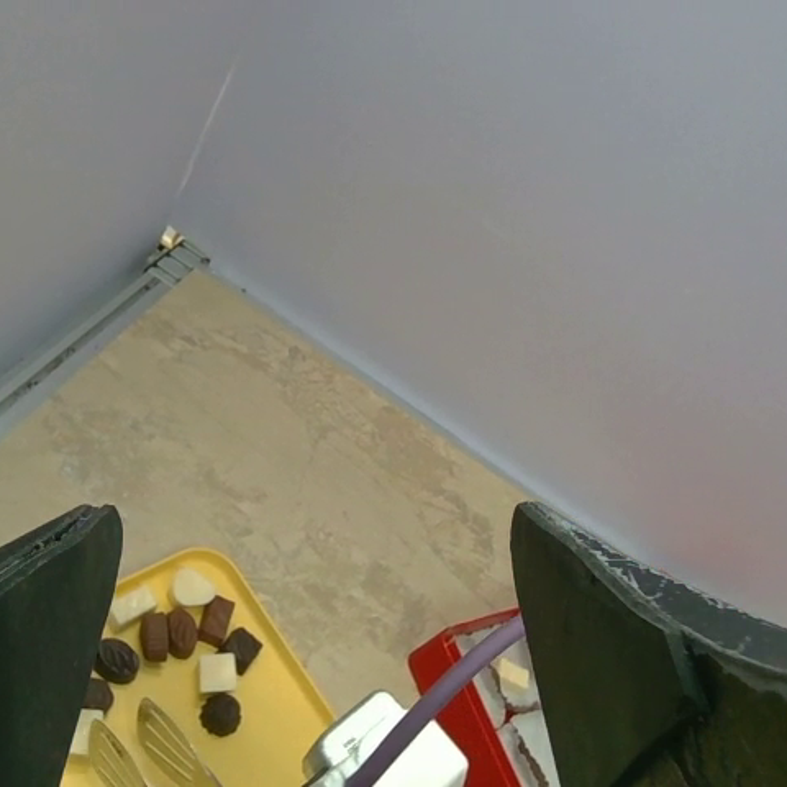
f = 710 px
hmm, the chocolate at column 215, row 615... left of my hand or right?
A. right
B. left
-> B
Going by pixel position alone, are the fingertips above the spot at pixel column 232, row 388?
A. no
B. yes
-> A
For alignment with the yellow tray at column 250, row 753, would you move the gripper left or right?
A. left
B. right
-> A
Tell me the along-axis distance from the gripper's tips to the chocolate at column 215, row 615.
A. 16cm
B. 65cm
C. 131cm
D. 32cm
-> A
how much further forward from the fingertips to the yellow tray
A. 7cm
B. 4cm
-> A
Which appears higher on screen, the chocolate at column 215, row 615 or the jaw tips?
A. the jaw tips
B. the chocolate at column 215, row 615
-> A
